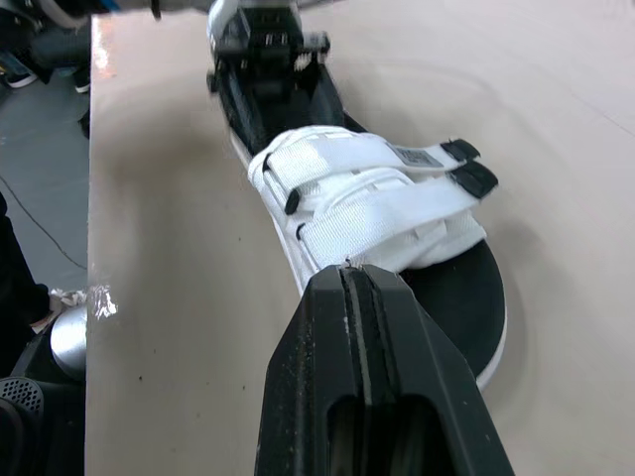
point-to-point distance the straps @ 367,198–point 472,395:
116mm
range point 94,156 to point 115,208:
79mm
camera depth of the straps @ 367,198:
167mm
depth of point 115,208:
276mm
